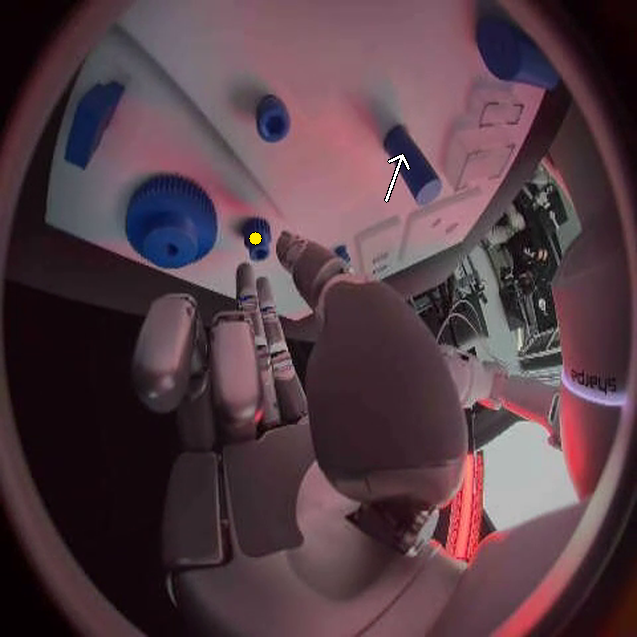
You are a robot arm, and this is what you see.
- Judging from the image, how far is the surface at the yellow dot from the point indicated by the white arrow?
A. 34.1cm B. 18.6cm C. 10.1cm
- C.
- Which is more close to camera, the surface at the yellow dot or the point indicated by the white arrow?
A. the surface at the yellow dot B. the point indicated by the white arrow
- B.
